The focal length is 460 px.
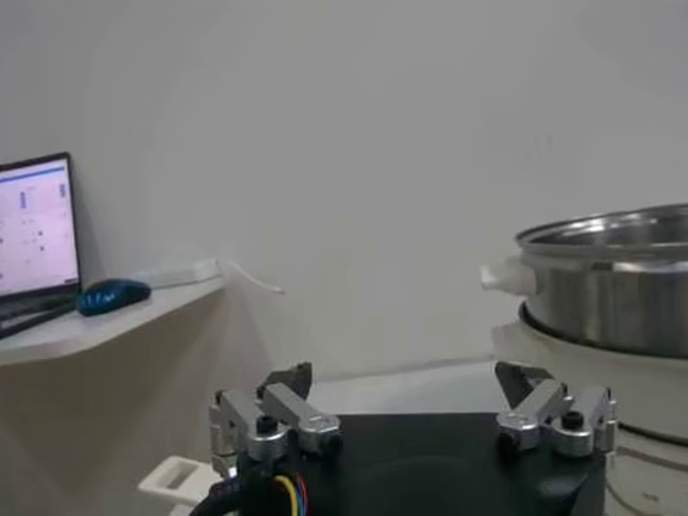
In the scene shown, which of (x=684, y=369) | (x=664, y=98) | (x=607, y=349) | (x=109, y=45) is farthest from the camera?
(x=109, y=45)

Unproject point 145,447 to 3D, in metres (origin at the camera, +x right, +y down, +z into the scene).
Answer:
(-0.358, 0.343, 0.856)

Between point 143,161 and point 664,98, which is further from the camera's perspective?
point 143,161

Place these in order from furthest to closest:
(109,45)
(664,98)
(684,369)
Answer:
(109,45), (664,98), (684,369)

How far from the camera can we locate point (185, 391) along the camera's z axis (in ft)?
2.705

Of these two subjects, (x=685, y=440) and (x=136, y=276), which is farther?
(x=136, y=276)

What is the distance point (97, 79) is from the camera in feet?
2.512

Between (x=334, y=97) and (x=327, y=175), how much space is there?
11.7cm

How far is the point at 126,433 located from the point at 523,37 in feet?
3.055

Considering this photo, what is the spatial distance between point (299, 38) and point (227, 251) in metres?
0.348

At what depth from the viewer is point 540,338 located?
13.60 inches

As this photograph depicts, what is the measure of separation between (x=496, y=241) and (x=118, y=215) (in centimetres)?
61.8

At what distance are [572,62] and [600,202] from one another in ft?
0.673

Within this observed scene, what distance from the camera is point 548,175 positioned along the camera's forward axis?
661 mm

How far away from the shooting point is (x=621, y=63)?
61.8cm

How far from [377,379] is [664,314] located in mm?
527

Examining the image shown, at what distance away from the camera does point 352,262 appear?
738mm

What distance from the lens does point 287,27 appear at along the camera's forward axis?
69.8cm

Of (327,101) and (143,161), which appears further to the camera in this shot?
(143,161)

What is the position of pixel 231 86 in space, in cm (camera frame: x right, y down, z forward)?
(-17.1, -26.5, 72.7)

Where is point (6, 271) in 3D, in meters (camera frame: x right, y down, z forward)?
(-0.546, 0.022, 0.788)

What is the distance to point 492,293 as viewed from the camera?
2.313ft

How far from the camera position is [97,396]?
85.4cm
